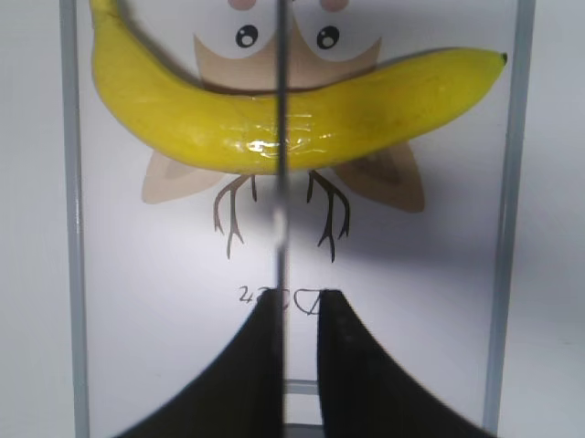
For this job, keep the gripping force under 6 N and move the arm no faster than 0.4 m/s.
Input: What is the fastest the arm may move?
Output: The arm may move no faster than 0.4 m/s.
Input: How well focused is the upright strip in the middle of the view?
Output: Blurry and out of focus
Input: What is the distance between the camera and the blade seen at x=281, y=183, in inches?
Output: 8.8 in.
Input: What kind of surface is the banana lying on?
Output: It is lying on a pale, flat surface with a cartoon animal drawn on it.
Input: What is the depth value of the point at x=402, y=255, in inches?
Output: 9.0 in.
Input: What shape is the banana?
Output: Long and curved
Input: Guess how far the point at x=65, y=110 is from the lens. [inches]
Output: 8.9 in.
Input: What's the camera depth reading for the point at x=414, y=204, in inches?
Output: 8.8 in.
